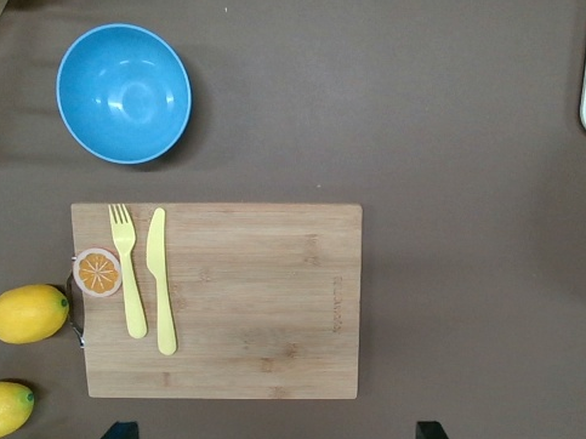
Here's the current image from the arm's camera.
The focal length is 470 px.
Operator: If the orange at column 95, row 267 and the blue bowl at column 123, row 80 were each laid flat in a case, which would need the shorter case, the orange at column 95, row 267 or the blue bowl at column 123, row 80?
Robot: The orange.
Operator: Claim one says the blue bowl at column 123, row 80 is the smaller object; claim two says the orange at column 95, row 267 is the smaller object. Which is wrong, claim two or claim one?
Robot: Claim one.
